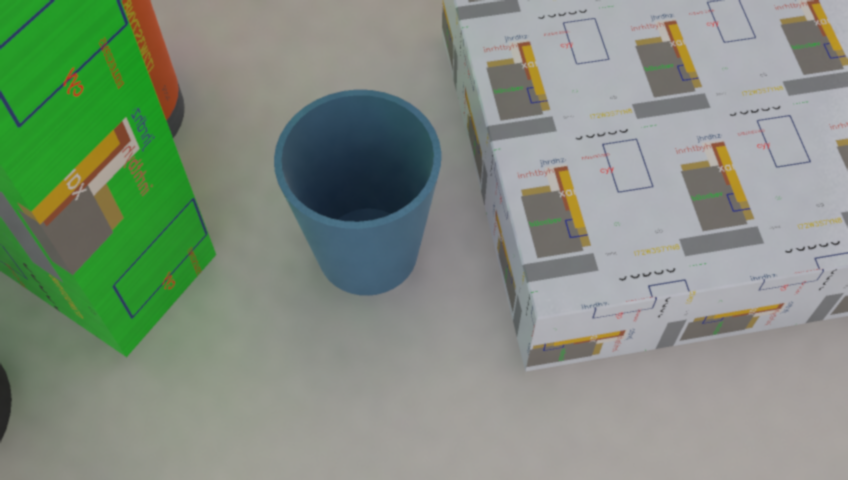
Looking through the camera, the cup near (359, 181) is about 46 centimetres away.
The distance separating the cup near (359, 181) and the point at (584, 17) is roughly 13 centimetres.
From the lens, the point at (325, 19) is about 53 centimetres away.
Between the point at (200, 202) and the point at (600, 269), the one more in the foreground is the point at (600, 269).
